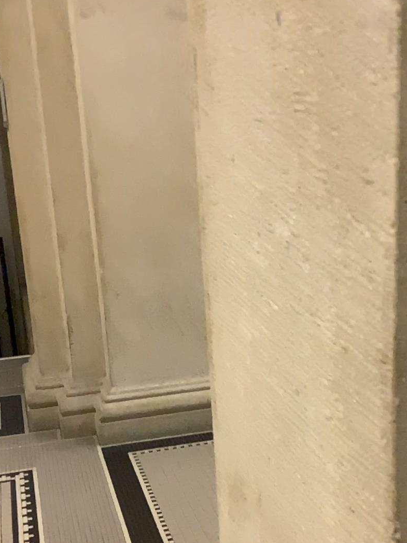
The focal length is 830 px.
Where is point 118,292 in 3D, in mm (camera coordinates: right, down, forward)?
(-430, 111, 4220)

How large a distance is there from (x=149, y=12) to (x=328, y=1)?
3608 mm

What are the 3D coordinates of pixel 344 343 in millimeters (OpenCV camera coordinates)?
(102, 52, 596)

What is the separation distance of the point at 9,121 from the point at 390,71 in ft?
13.2

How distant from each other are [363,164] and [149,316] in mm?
3720

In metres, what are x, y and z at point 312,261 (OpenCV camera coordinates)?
(0.08, -0.01, 0.64)

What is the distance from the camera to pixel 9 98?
14.1 ft

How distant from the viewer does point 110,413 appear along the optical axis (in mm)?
4347

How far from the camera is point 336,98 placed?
572 millimetres

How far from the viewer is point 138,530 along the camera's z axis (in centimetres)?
324

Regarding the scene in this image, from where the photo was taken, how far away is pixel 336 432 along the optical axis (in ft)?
2.07

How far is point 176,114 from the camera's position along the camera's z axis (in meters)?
4.05

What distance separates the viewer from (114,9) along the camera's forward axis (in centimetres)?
400

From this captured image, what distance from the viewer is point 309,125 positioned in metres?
0.63

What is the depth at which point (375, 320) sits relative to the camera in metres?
0.53

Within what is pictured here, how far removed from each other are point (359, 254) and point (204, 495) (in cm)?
312

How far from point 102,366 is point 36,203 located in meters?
0.90
